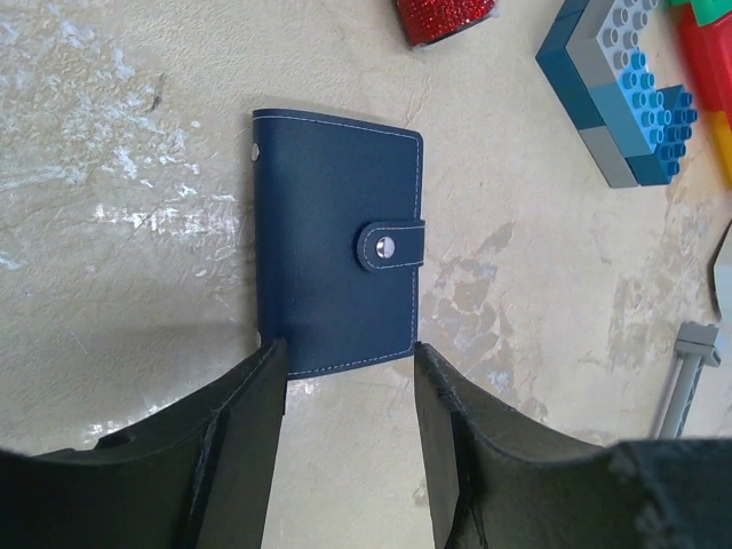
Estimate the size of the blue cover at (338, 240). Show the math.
Real span ≈ 10.2 cm
Opposite edges: (337, 117), (341, 370)
Apparent span = sqrt((341 - 337)^2 + (370 - 117)^2) = 253 px
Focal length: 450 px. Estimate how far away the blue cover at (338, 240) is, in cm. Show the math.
Distance = focal length * real span / apparent span = 450 * 10.2 / 253 = 18.1 cm
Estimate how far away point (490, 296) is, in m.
0.267
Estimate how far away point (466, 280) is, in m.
0.253
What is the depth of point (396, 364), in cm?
22.9
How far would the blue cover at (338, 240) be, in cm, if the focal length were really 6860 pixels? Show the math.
Distance = focal length * real span / apparent span = 6860 * 10.2 / 253 = 276.6 cm
